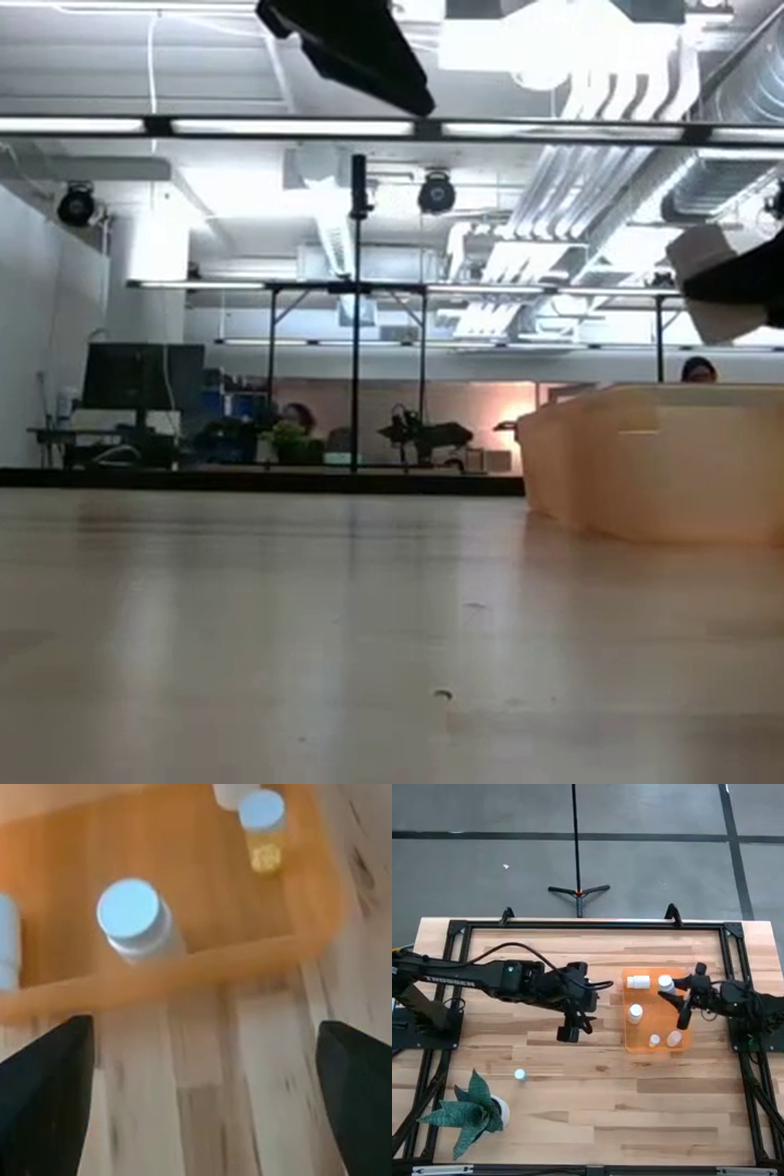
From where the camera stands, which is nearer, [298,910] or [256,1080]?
[256,1080]

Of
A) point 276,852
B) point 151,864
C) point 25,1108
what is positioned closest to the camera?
point 25,1108

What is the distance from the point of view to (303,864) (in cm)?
36.1

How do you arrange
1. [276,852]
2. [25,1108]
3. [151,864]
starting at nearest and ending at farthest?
[25,1108] < [276,852] < [151,864]

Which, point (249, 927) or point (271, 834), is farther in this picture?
point (249, 927)

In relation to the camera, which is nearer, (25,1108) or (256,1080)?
(25,1108)

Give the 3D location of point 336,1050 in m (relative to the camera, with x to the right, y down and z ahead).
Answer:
(0.025, 0.012, 0.098)

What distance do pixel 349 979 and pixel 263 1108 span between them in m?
0.10

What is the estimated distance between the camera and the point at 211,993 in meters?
0.35

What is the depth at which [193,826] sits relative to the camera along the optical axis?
38.9 centimetres

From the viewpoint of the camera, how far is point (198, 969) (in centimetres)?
31.4

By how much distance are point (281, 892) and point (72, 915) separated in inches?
5.84

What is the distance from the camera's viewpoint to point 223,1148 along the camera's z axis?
31.7 centimetres

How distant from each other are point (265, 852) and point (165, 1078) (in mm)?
156

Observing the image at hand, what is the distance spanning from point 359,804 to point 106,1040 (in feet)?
0.77

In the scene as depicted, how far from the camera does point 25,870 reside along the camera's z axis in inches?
15.82

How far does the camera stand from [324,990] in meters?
0.34

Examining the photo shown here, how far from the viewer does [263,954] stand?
30.6cm

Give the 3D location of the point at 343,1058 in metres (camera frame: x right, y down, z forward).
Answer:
(0.025, 0.013, 0.095)

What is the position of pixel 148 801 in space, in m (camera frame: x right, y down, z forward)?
(-0.036, -0.136, 0.402)

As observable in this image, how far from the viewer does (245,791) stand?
365mm

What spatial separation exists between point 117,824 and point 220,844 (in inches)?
3.24

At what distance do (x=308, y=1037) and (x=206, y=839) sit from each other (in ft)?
0.52
